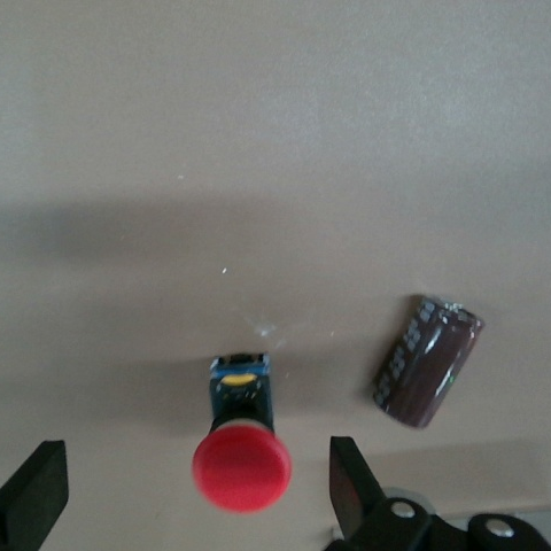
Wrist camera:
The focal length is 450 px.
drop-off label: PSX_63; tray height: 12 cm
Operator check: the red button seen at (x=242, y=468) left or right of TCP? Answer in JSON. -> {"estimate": "right"}
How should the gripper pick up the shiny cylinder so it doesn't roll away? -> Close gently on both long sides, around its middle.
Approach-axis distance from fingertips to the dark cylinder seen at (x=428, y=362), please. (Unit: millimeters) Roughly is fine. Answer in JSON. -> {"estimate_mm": 48}
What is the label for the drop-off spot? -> PSX_63
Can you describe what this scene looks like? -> Two small objects lie on a plain, greyish-beige surface with soft shadows across it. One has a round red cap on a dark body, and the other is a shiny dark brown cylinder with pale markings. Black gripper parts show at the bottom corners.
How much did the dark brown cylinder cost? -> The photo can't show its price.
